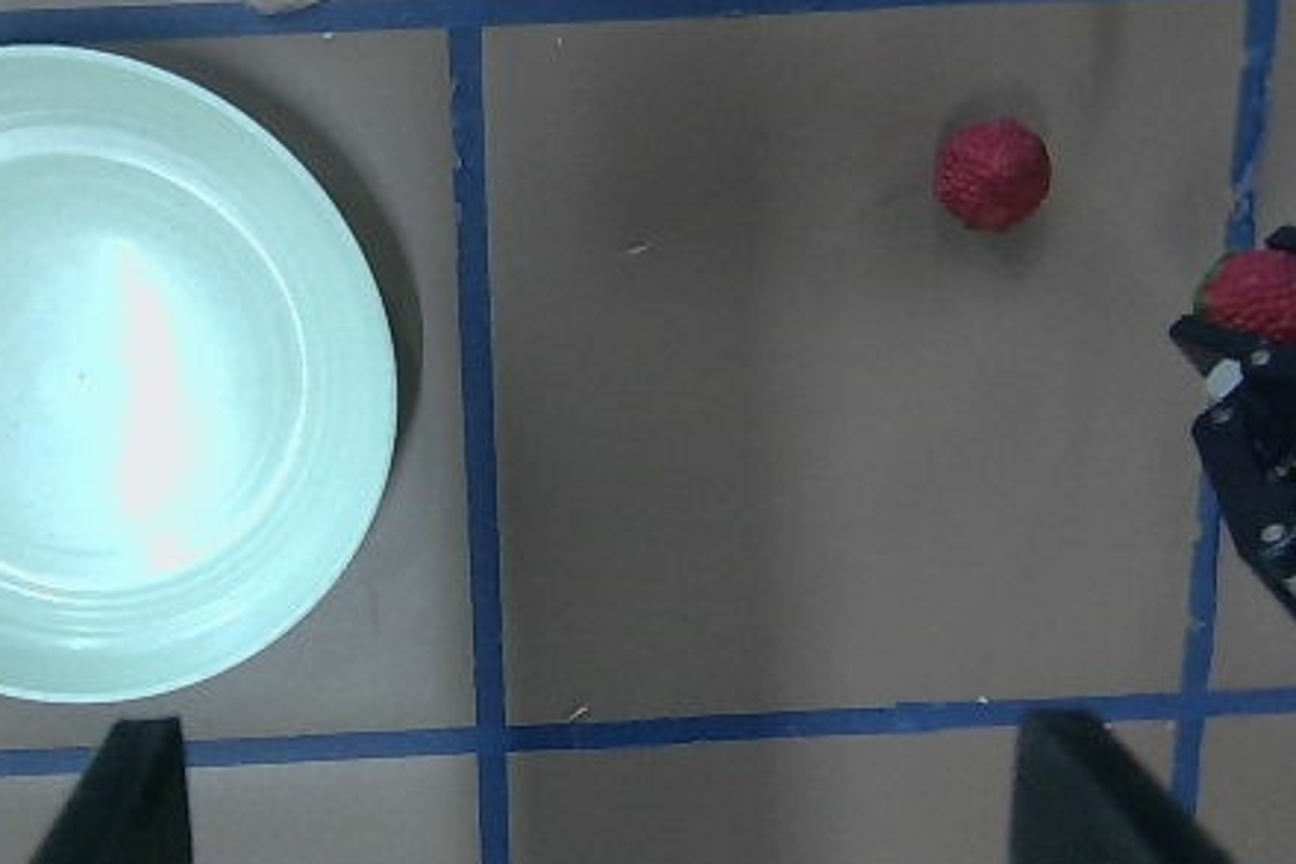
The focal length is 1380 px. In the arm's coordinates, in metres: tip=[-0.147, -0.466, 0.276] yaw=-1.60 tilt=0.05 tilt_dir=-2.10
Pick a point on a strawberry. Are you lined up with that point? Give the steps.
Strawberry: at (1262, 295)
Spot straight below the gripper: (520, 330)
Offset right in the image ≈ 0.167 m
Offset up in the image ≈ 0.026 m
Image right, in the arm's axes = (cos(yaw), sin(yaw)) = (cos(-1.60), sin(-1.60)) = (-0.029, -1.000)
Image up, in the arm's axes = (-sin(yaw), cos(yaw)) = (1.000, -0.029)
Move = offset right × image right + offset up × image up = 0.167 × (-0.029, -1.000) + 0.026 × (1.000, -0.029) = (0.021, -0.168) m
Goal = tip + move = (-0.147, -0.466) + (0.021, -0.168) = (-0.126, -0.634) m
Distance to move = √(0.021² + (-0.168)²) = 0.169 m
Lined up (within 0.02 m)? 0.169 ≥ 0.02, so no
